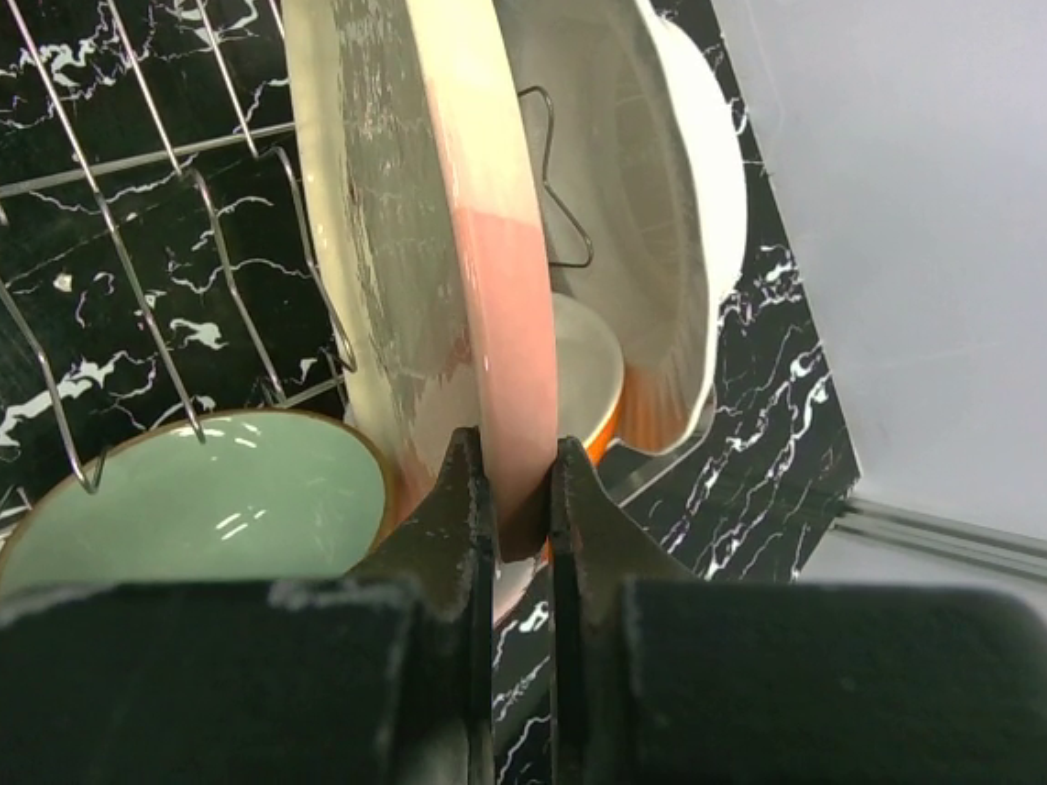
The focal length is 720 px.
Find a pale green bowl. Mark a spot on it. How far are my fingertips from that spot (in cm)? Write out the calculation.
Where the fingertips would meet: at (524, 446), depth ≈ 14.9 cm
Pale green bowl: at (197, 501), depth ≈ 26.2 cm
Forward = object depth − fingertip depth = 26.2 − 14.9 = 11.3 cm
Right of the fingertips ≈ -12.2 cm
Down from the fingertips ≈ 3.5 cm
Distance = √(forward² + right² + down²) = √(11.3² + (-12.2)² + 3.5²) = 17.0 cm
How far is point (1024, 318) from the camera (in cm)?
49.7
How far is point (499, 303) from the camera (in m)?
0.10
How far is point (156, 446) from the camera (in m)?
0.26
